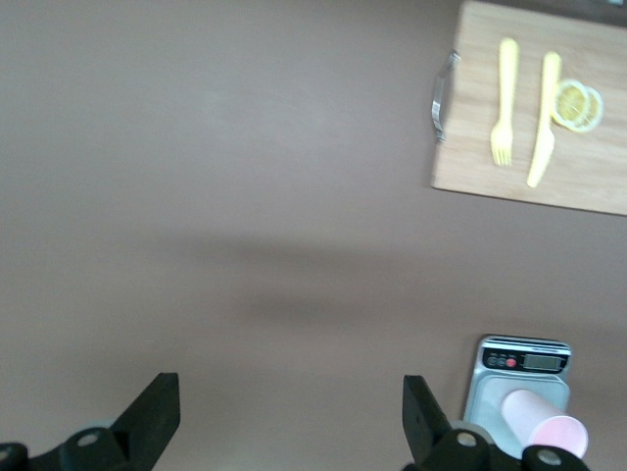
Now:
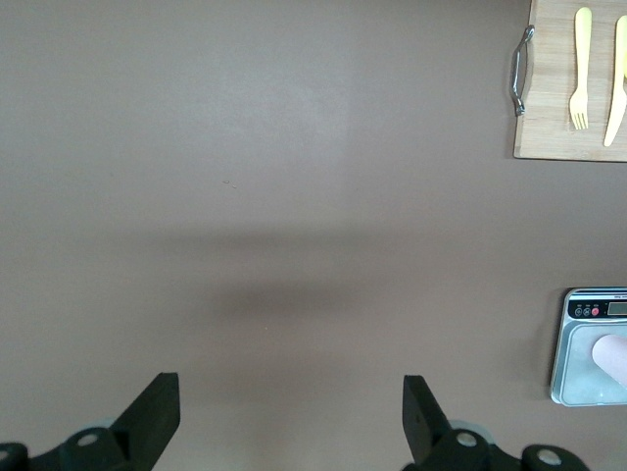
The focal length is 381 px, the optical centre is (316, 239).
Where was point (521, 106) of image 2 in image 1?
[442, 134]
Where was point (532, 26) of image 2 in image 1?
[455, 52]
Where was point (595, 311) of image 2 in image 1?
[510, 362]
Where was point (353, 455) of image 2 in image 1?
out of view
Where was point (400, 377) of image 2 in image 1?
[292, 412]
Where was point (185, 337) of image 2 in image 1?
[57, 342]
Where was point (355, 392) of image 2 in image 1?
[241, 422]
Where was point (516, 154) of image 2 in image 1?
[433, 184]
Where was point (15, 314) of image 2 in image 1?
out of view
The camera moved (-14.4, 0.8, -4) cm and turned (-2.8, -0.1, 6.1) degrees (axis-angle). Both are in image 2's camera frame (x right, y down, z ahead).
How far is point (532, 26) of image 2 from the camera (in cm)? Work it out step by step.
Match in image 1: (455, 52)
Lens distortion: small
Without the rotation = (455, 52) rotated by (2.8, 0.1, -6.1) degrees = (437, 14)
Shift in x = 437 - 532 = -95 px
Pixels from centre = 437 - 316 = 121 px
Depth = (focal length * move right - pixels from centre * move ahead) / shift = (381 * (-14.4) - 121 * (-4)) / (-95) = (-5486.4 - (-484)) / (-95) = -5002.4 / (-95) = 52.7 cm
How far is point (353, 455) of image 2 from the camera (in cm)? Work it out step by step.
Match in image 1: out of view, so can't triangulate
Depth: about 63.2 cm
